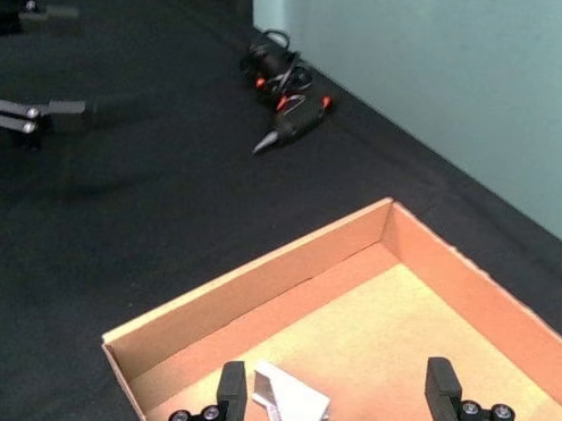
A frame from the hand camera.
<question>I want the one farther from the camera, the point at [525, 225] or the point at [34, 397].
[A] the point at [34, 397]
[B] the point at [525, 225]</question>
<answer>B</answer>
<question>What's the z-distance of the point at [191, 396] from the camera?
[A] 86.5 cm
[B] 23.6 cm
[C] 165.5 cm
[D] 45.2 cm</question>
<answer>B</answer>
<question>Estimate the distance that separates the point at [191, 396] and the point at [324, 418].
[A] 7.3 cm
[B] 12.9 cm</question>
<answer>A</answer>
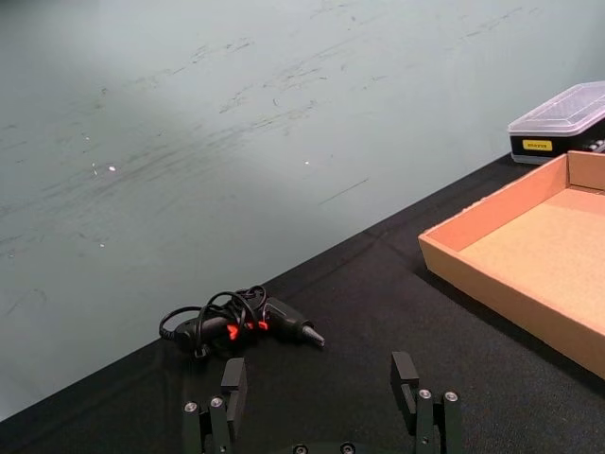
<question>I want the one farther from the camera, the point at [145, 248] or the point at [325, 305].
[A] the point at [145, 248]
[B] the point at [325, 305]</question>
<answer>A</answer>
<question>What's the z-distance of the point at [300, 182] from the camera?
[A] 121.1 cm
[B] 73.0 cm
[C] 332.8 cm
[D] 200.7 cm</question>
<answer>B</answer>
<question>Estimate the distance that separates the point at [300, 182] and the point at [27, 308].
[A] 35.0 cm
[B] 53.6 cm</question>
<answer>B</answer>
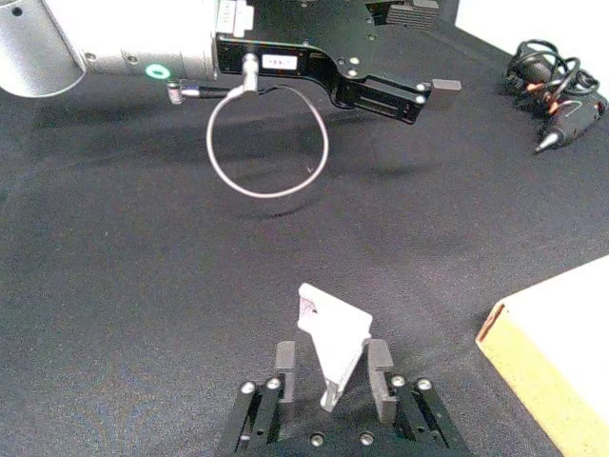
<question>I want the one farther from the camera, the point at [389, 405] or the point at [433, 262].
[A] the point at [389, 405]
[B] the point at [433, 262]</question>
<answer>B</answer>
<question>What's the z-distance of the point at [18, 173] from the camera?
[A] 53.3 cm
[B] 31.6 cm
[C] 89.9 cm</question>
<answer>B</answer>
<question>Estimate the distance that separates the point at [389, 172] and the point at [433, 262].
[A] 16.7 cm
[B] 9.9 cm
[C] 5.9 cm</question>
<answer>B</answer>
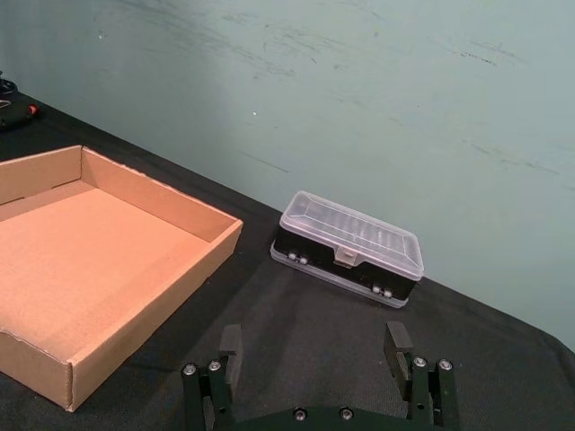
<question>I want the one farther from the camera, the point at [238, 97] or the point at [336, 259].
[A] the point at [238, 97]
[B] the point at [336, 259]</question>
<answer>A</answer>
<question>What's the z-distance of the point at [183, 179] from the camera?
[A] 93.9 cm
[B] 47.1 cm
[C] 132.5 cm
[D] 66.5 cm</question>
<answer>B</answer>
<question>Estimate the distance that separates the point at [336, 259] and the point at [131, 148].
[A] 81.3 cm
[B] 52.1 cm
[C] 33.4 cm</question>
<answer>C</answer>
